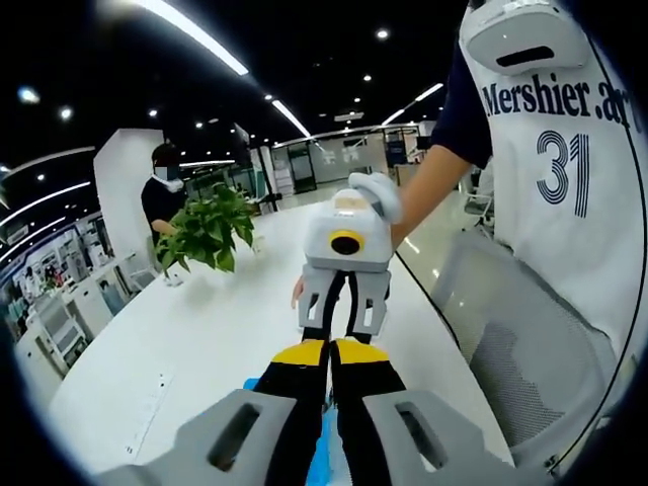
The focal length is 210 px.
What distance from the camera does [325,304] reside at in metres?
0.19

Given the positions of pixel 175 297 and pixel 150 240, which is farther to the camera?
pixel 150 240

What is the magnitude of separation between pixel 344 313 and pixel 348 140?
5.67 m

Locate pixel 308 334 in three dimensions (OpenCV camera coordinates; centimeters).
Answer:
(-1.5, 7.9, 17.5)

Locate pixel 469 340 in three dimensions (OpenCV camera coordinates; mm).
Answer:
(269, 179, 301)

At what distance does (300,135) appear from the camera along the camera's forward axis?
520.0cm

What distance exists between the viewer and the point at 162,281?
0.83m

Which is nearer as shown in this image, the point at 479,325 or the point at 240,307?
the point at 479,325

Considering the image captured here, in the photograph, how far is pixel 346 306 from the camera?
476mm

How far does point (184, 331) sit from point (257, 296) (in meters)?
0.25

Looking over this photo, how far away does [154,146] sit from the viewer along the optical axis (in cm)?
222.4

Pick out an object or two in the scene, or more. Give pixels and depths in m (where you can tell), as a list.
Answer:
- grey mesh chair (525, 335)
- leafy potted plant (208, 230): 0.544 m

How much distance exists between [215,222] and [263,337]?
0.36 metres

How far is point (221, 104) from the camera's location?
277.2cm

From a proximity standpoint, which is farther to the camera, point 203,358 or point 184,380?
point 203,358

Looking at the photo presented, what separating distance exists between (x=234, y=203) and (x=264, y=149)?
5.26 m

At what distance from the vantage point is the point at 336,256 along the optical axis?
0.596 feet

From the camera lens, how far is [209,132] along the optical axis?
344.7 cm
